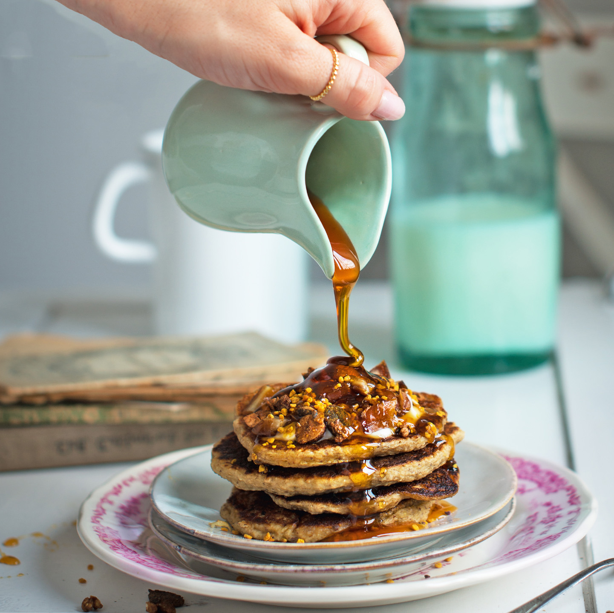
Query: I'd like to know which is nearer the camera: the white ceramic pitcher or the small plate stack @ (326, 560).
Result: the small plate stack
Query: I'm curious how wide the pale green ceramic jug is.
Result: 94 millimetres
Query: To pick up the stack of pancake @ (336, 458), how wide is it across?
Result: 111 millimetres
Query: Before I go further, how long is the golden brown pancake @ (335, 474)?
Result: 104 millimetres
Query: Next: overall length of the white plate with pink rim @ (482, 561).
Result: 224 millimetres
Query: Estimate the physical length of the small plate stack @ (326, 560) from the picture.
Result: 156 millimetres
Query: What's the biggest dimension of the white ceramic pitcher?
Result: 199 millimetres
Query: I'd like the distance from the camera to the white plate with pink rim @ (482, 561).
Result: 522 millimetres
